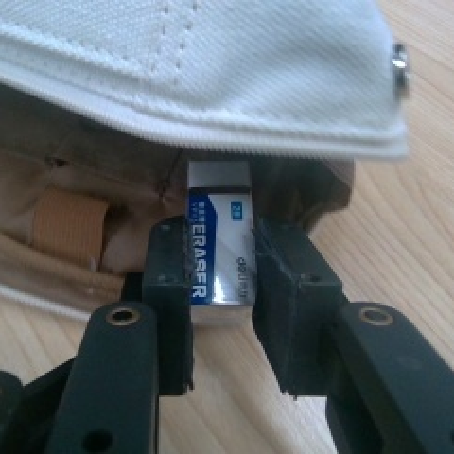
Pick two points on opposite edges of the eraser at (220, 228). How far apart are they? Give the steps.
Physical size ≈ 3.4 cm
Edge pixels: (218, 162), (224, 309)
Size in pixels = sqrt((224 - 218)^2 + (309 - 162)^2) = 147 px
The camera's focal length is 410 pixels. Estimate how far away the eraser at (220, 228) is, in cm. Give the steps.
Depth = focal length * physical size / size in pixels = 410 * 3.4 / 147 = 9.5 cm
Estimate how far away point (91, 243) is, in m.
0.12
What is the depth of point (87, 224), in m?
0.13
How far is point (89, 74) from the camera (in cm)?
6.8
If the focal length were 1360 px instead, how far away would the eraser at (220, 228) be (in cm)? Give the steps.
Depth = focal length * physical size / size in pixels = 1360 * 3.4 / 147 = 31.5 cm
